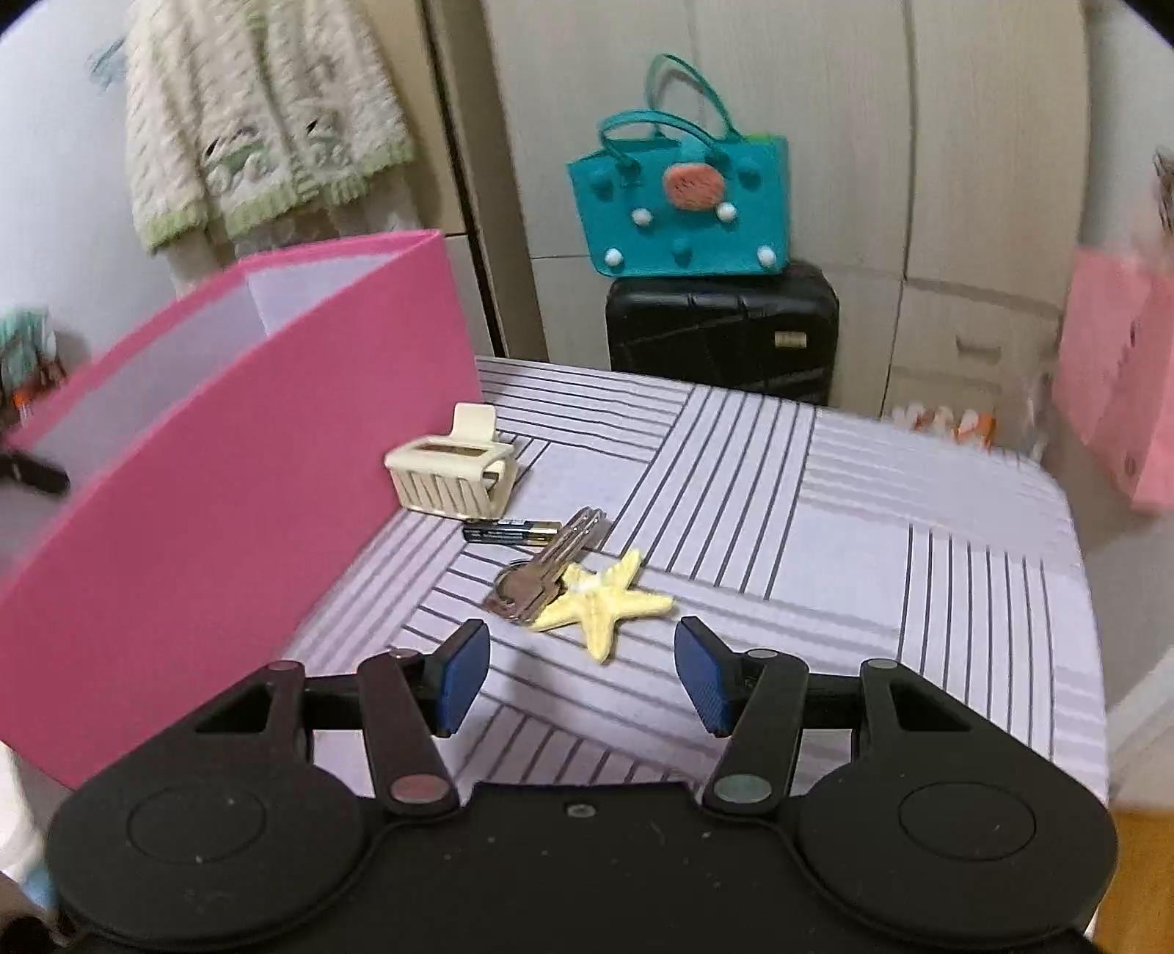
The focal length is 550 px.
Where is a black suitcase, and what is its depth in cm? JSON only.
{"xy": [756, 332], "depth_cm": 73.7}
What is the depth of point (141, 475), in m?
0.14
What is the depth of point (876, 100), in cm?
58.6
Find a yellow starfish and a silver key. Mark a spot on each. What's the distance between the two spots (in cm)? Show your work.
Yellow starfish: at (596, 601), depth ≈ 19.5 cm
Silver key: at (523, 591), depth ≈ 21.1 cm
Offset in the image plane ≈ 2.8 cm
Depth offset = 21.1 − 19.5 = 1.6 cm
Distance = √(offset in the image plane² + depth offset²) = √(2.8² + 1.6²) = 3.2 cm
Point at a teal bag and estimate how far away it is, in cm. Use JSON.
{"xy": [698, 203], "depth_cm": 65.4}
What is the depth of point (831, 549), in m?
0.21
